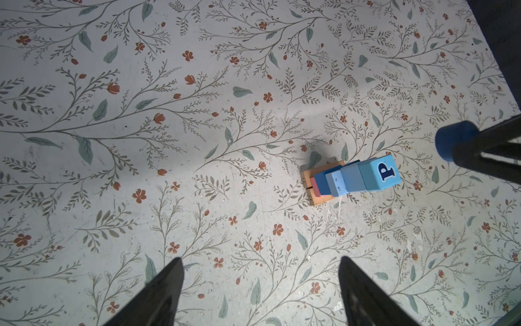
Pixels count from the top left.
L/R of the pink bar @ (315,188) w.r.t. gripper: right
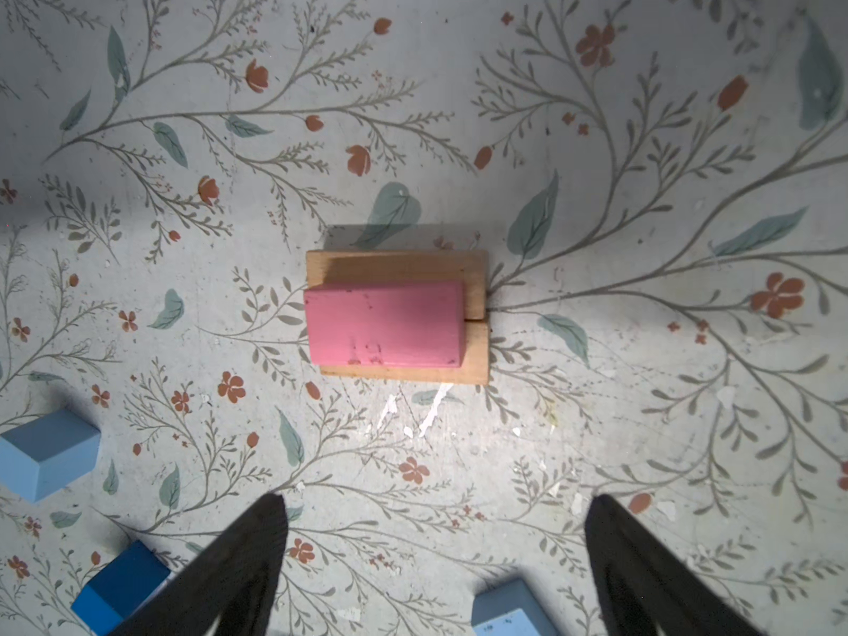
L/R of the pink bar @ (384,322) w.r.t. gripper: left
